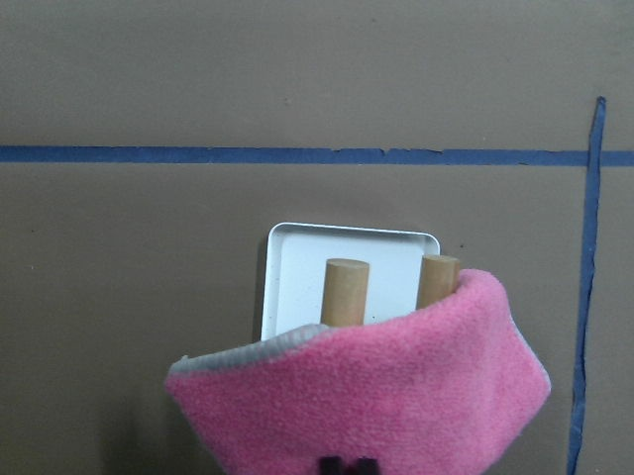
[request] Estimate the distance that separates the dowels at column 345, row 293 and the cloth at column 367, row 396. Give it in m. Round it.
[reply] 0.04 metres
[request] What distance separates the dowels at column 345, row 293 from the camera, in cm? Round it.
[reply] 15 centimetres
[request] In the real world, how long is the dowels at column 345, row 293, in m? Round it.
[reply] 0.02 metres
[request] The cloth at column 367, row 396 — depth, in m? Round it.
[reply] 0.15 metres
